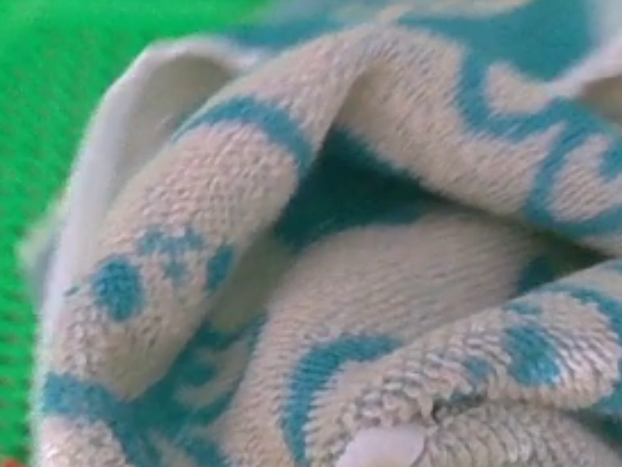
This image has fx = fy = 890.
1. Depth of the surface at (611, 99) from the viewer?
Around 21.4 cm.
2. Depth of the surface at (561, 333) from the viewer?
Around 9.7 cm.
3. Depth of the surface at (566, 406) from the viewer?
Around 9.8 cm.
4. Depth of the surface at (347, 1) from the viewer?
Around 23.1 cm.
